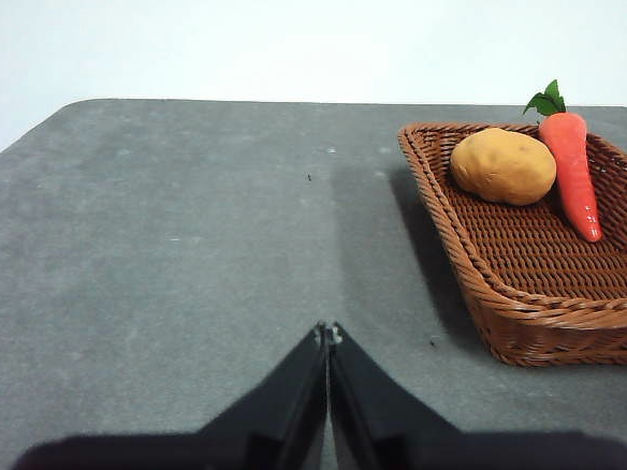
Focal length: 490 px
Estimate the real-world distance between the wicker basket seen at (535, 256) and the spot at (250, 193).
0.256 metres
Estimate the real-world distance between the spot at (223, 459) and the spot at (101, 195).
0.446 metres
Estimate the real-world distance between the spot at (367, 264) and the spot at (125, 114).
0.461 metres
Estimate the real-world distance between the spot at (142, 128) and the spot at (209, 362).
0.429 metres
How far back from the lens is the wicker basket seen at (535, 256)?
0.367 metres
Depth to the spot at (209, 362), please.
0.282 metres
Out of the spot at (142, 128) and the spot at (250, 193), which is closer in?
the spot at (250, 193)
